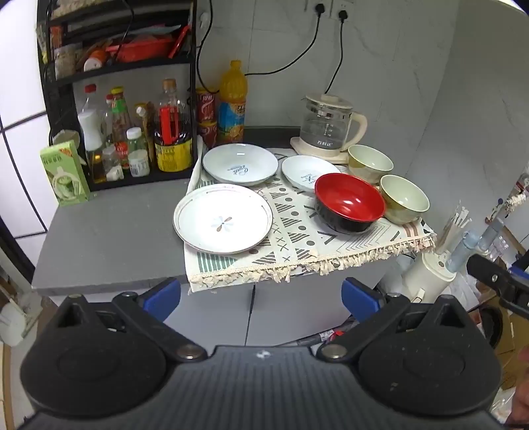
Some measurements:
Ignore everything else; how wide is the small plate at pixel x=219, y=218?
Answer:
approx. 7.9 inches
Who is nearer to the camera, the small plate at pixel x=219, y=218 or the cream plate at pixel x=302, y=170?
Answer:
the small plate
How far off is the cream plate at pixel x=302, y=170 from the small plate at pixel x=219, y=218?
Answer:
approx. 11.8 inches
